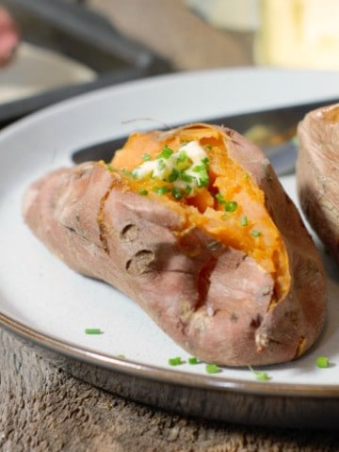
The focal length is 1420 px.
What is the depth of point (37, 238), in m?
0.67
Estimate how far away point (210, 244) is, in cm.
55.0
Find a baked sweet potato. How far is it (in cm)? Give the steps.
Pixel: (191, 242)
Endpoints: (64, 169), (324, 315)
Span in the image = √((324 − 64)² + (315 − 169)²) = 298 px
Actual span ≈ 11.8 cm
Distance from the camera = focal length × actual span ÷ span in the image = 1420 × 11.8 ÷ 298 = 56.2 cm
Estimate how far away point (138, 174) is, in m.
0.57
